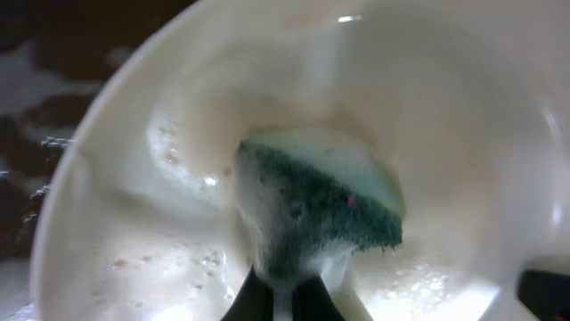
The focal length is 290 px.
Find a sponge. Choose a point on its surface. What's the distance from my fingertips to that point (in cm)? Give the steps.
Where the fingertips would meet: pixel (282, 263), depth ≈ 9.5 cm
Sponge: pixel (319, 193), depth ≈ 8.0 cm
Forward = object depth - fingertip depth = 8.0 - 9.5 = -1.5 cm
Right of the fingertips ≈ 1.0 cm
Down from the fingertips ≈ -2.5 cm
Distance = √(forward² + right² + down²) = √((-1.5)² + 1.0² + (-2.5)²) = 3.1 cm
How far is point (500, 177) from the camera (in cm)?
10.4
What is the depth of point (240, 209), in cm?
8.3
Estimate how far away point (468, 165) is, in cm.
9.9
